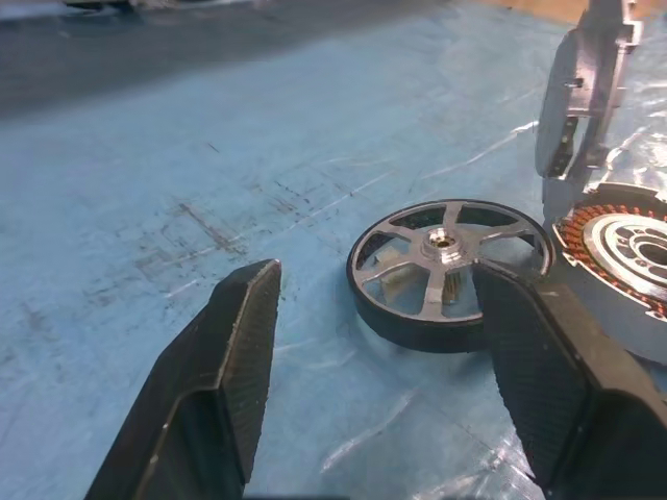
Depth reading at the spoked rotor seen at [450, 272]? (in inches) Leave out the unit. 6.6
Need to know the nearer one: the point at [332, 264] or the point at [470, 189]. point at [332, 264]
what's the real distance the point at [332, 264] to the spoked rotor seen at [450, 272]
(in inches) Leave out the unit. 2.3
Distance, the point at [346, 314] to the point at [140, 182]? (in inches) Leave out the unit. 6.1
